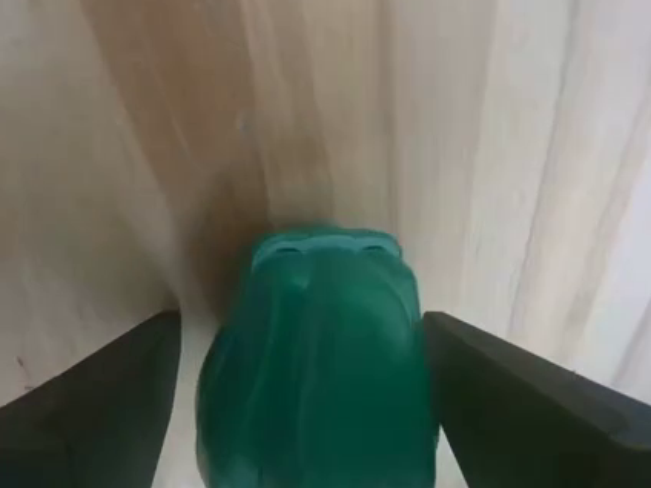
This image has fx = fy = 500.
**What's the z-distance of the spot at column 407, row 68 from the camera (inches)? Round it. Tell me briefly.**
I'd estimate 3 inches.

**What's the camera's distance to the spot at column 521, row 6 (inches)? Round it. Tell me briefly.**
Around 3 inches.

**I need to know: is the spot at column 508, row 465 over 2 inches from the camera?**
Yes.

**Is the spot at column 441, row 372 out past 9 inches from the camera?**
No.

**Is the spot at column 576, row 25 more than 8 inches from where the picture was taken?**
No.

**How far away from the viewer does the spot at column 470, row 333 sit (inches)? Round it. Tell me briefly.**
Roughly 4 inches from the viewpoint.

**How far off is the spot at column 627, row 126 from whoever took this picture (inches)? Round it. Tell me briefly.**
Looks like 4 inches.

